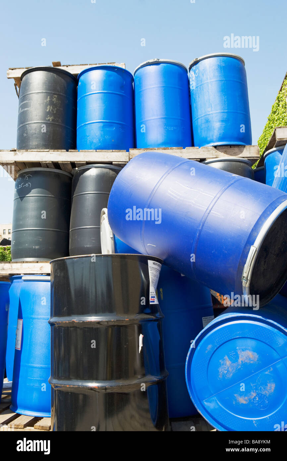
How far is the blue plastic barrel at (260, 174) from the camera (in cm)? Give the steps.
Edge pixels: (263, 166), (264, 184)
True span ≈ 23.7 cm
Apparent span = √((264 − 263)² + (184 − 166)²) = 18 px
Focal length ≈ 350 px
Distance = focal length × true span ÷ apparent span = 350 × 23.7 ÷ 18 = 460.8 cm
